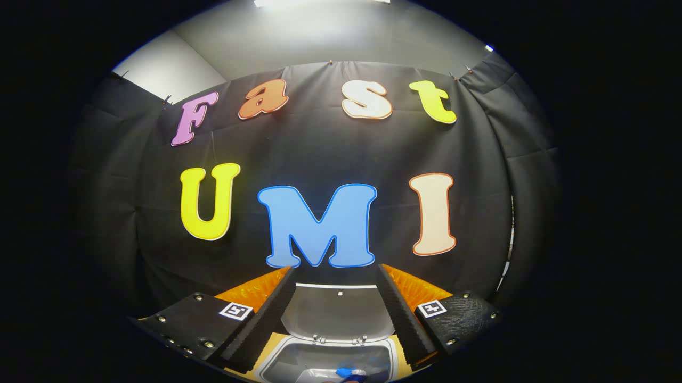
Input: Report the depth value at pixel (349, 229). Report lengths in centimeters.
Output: About 46.7 cm
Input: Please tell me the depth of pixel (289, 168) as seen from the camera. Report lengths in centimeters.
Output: About 48.8 cm
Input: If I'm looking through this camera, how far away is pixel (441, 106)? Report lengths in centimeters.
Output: About 51.3 cm
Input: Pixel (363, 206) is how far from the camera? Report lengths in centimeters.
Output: About 47.4 cm
